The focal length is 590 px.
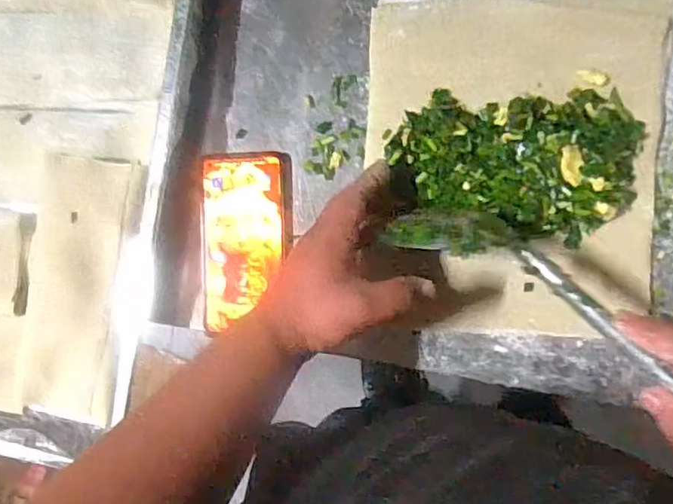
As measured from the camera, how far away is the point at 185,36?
479 millimetres

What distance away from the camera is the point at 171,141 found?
1.583 ft

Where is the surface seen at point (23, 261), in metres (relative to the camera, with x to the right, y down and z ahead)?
(-0.279, 0.008, 0.495)

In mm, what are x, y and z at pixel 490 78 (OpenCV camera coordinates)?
(122, -140, 501)

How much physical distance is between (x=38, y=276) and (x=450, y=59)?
396 mm

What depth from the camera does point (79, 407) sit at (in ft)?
1.61

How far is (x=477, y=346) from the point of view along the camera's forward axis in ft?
1.65

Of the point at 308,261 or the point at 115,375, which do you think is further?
the point at 115,375

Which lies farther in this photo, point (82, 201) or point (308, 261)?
point (82, 201)

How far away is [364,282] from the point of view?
0.39m

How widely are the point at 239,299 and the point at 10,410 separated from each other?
0.23 meters

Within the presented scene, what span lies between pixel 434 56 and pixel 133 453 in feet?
1.25

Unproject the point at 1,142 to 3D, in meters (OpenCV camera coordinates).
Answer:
(-0.307, -0.101, 0.513)

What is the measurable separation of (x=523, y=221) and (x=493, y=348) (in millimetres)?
107

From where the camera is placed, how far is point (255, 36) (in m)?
0.52

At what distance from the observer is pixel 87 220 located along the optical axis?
1.607 ft

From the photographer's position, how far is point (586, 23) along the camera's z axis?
49.9 centimetres

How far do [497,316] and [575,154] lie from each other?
0.452ft

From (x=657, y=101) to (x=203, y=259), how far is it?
15.16 inches

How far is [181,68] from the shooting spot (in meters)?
0.48
